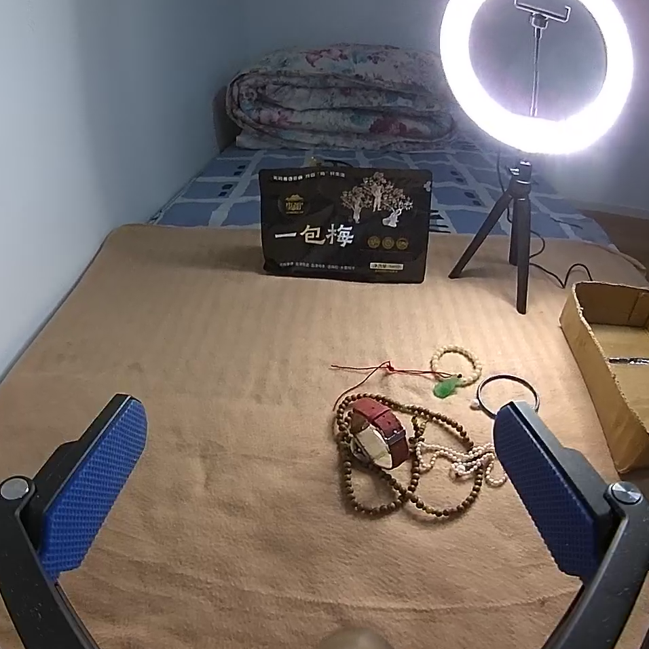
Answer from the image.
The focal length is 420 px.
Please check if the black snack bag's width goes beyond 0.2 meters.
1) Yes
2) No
2
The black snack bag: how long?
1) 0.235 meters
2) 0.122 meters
1
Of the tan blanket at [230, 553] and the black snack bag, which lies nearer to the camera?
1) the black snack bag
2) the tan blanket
2
